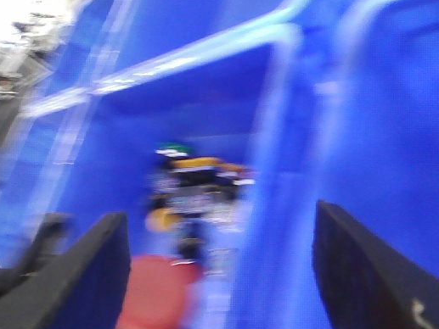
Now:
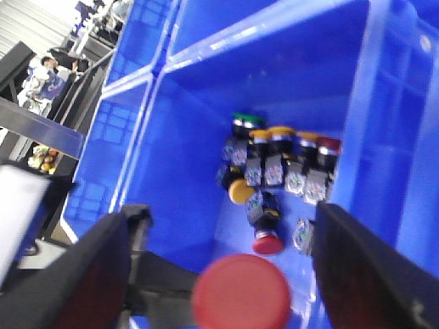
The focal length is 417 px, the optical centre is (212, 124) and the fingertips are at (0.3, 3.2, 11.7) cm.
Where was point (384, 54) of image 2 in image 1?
[291, 94]
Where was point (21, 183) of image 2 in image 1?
out of view
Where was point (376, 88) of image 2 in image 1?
[281, 123]
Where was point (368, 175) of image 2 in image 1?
[272, 197]
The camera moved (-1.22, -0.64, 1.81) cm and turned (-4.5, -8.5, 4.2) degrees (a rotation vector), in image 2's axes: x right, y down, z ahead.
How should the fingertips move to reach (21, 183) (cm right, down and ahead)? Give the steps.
Same point in image 1: out of view, so can't triangulate
Depth by eye ≈ 20.3 cm
Right of the camera = (x − centre x) × depth / focal length = (21 − 212) × 20.3 / 417 = -9.3 cm
Down from the camera = (y − centre y) × depth / focal length = (183 − 124) × 20.3 / 417 = 2.9 cm
Offset = (right, down, depth) − fingertips = (-9.3, 2.9, 20.3) − (0.3, 3.2, 11.7) = (-9.6, -0.3, 8.6) cm
Between the fingers? no
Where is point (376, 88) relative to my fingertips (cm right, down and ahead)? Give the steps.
Same point in image 1: (281, 123)
Lens distortion: small
Without the rotation = (281, 123) rotated by (4.5, 8.5, -4.2) degrees = (346, 82)
Parallax in x = 346 − 376 = -30 px
Pixels from centre = 346 − 212 = 134 px
Depth = (focal length × move right − pixels from centre × move ahead) / parallax = (417 × (-1.22) − 134 × 1.81) / (-30) = (-508.74 − 242.54) / (-30) = -751.28 / (-30) = 25.0 cm
Right of the camera = (x − centre x) × depth / focal length = (376 − 212) × 25.0 / 417 = 9.8 cm
Down from the camera = (y − centre y) × depth / focal length = (88 − 124) × 25.0 / 417 = -2.2 cm
Offset = (right, down, depth) − fingertips = (9.8, -2.2, 25.0) − (0.3, 3.2, 11.7) = (9.5, -5.4, 13.3) cm
Between the fingers? no
